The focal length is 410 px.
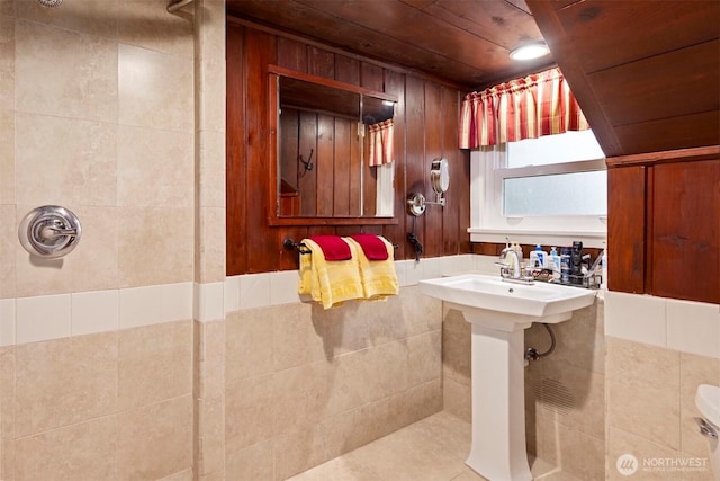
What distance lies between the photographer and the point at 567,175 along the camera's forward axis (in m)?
2.30

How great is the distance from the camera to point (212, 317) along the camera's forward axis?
5.41ft

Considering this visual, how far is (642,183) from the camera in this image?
3.83 ft

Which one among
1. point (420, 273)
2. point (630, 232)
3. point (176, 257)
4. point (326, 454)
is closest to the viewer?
point (630, 232)

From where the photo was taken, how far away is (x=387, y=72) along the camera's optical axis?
7.60ft

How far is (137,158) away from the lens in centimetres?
155

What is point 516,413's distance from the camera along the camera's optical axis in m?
1.94

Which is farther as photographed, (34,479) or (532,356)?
(532,356)

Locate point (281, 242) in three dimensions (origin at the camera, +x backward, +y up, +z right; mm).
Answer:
(-1930, -11, -370)

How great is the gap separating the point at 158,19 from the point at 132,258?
927 mm

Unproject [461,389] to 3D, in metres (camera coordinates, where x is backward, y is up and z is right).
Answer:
(-2.54, -0.92, 0.63)

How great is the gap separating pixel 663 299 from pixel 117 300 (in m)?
1.79

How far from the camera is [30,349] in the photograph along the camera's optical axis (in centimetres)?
136

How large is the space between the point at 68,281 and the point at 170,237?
0.37 meters

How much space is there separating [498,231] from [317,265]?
1.26 metres

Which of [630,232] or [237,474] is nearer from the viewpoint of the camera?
[630,232]

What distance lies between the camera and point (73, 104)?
4.64 ft

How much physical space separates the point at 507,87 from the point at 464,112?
0.32 meters

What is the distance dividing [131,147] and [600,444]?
240 centimetres

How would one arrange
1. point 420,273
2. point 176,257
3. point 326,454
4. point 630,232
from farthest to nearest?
1. point 420,273
2. point 326,454
3. point 176,257
4. point 630,232

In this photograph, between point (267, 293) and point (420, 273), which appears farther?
point (420, 273)

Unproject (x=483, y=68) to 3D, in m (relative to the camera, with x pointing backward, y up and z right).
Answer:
(-2.39, 1.01, 0.72)

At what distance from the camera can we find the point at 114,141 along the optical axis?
150cm
